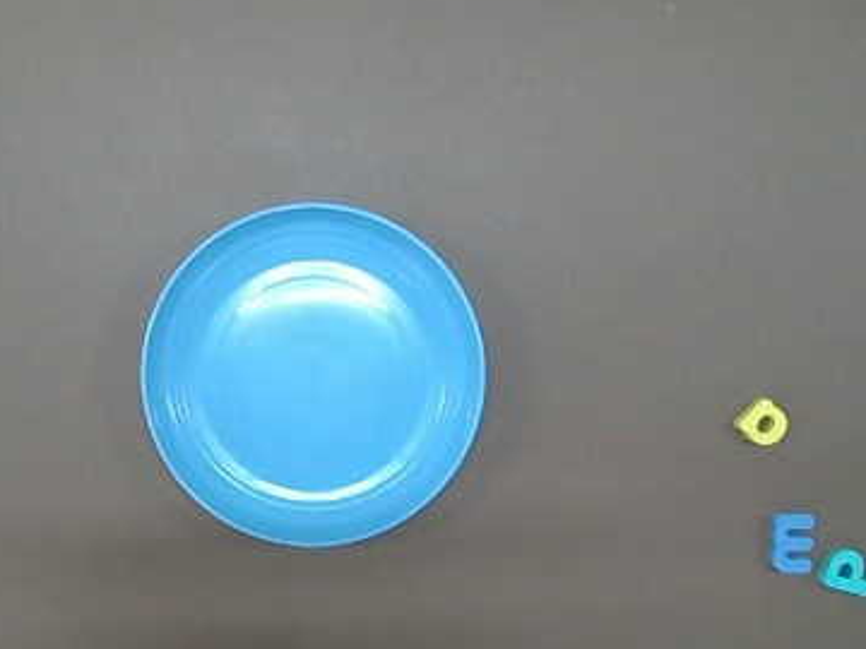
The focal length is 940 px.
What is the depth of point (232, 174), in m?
0.551
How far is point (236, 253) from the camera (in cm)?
54.4
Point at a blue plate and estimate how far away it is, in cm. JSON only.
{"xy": [316, 344], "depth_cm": 55.4}
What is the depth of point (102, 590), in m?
0.573
